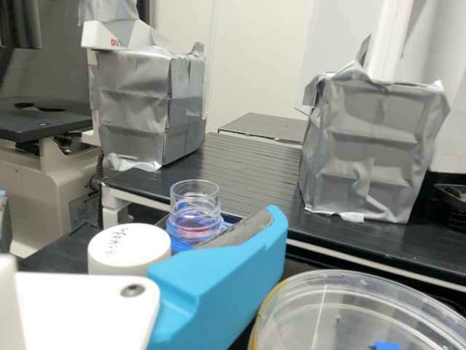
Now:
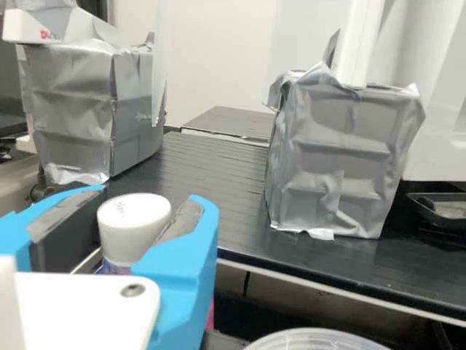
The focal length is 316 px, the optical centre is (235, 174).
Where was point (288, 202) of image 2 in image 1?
[322, 186]
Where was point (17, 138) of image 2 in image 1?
[82, 132]
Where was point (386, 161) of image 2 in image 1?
[413, 150]
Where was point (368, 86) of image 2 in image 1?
[396, 83]
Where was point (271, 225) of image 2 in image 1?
[305, 208]
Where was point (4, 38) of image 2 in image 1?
[82, 45]
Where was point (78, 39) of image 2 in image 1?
[139, 46]
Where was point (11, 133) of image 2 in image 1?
[77, 127]
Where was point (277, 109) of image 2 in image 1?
[312, 106]
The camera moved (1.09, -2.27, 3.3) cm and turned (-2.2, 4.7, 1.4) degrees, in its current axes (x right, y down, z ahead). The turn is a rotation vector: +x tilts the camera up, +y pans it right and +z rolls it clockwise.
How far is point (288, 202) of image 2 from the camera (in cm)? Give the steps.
Match in image 1: (322, 186)
Lens distortion: small
Corrected for the turn = (322, 186) rotated by (2.2, -4.7, -1.4) degrees = (295, 172)
Shift in y = 172 - 202 = -30 px
Pixels from centre = 172 - 174 = -2 px
Depth = (focal length · move down - pixels from centre · move ahead) / shift = (316 · (-2.27) - (-2) · 3.3) / (-30) = (-717.32 - (-6.6)) / (-30) = -710.72 / (-30) = 23.7 cm
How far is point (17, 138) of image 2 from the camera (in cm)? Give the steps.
Match in image 1: (82, 132)
Lens distortion: small
Corrected for the turn = (82, 132) rotated by (2.2, -4.7, -1.4) degrees = (46, 122)
Shift in x = 46 - 17 = 29 px
Pixels from centre = 46 - 235 = -189 px
Depth = (focal length · move right - pixels from centre · move ahead) / shift = (316 · 1.09 - (-189) · 3.3) / 29 = (344.44 - (-623.7)) / 29 = 968.14 / 29 = 33.4 cm
